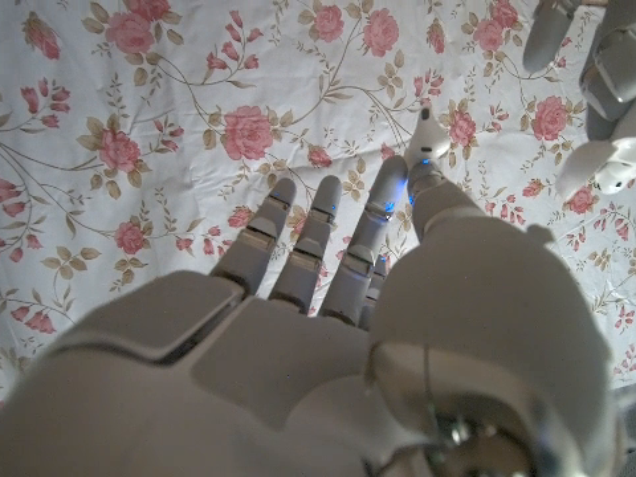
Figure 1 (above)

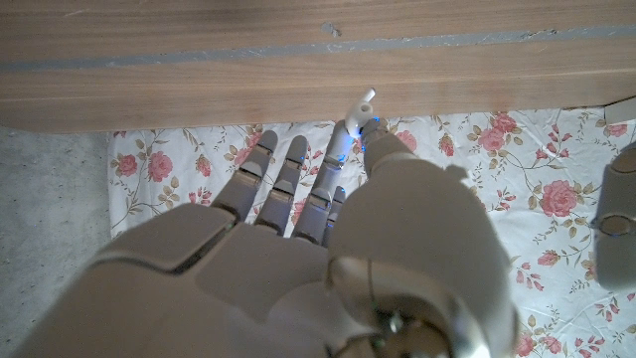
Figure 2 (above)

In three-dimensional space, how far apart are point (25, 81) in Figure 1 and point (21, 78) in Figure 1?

0.4 cm

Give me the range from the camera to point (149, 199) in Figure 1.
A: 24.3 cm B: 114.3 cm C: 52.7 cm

C

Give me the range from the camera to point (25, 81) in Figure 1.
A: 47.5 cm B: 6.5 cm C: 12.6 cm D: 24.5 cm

A

